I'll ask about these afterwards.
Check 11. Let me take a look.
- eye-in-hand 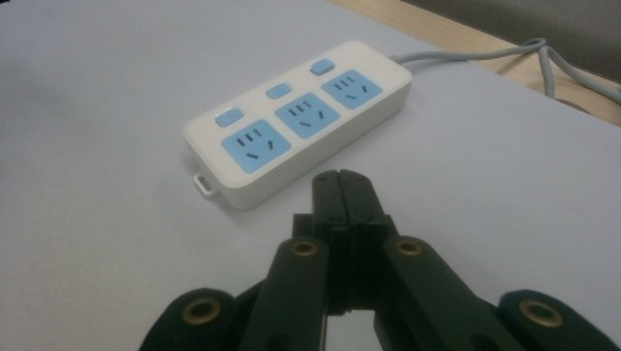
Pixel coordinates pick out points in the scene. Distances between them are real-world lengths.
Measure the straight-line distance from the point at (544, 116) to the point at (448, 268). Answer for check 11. 0.264 metres.
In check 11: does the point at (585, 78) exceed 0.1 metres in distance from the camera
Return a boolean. True
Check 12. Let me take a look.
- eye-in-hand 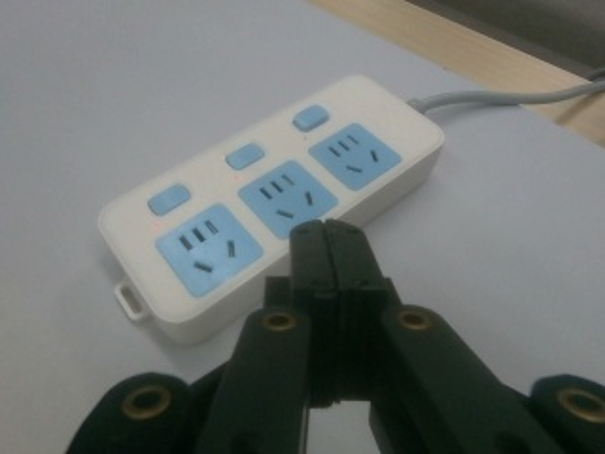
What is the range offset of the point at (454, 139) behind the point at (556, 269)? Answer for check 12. 0.048 metres.
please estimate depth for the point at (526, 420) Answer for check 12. 0.051 metres.
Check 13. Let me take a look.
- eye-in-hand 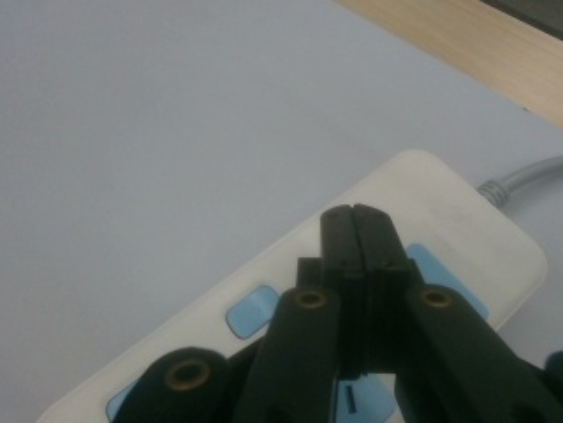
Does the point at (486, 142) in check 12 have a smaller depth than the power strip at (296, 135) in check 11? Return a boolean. False
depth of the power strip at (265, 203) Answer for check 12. 0.184 metres.
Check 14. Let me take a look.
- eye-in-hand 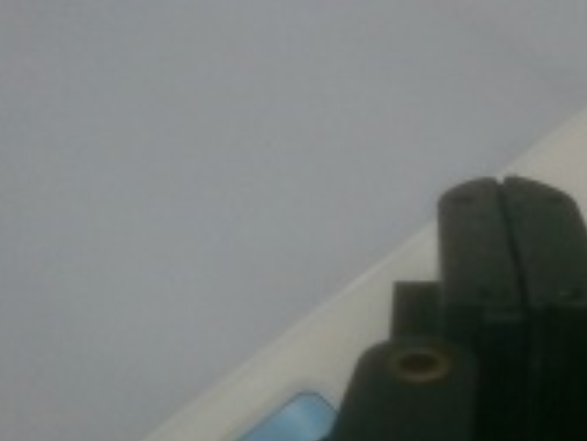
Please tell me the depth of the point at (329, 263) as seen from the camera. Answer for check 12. 0.092 metres.
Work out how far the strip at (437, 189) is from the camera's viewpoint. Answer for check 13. 0.144 metres.
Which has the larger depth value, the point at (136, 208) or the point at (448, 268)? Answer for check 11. The point at (136, 208).
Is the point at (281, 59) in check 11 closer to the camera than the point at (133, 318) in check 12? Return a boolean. False
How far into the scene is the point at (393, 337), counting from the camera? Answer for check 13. 0.079 metres.
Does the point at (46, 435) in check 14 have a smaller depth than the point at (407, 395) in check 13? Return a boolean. False
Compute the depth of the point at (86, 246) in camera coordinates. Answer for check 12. 0.201 metres.
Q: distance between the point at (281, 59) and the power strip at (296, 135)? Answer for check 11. 0.133 metres.
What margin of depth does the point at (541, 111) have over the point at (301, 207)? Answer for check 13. 0.045 metres.
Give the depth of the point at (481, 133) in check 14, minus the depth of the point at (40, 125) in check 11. -0.081 metres.
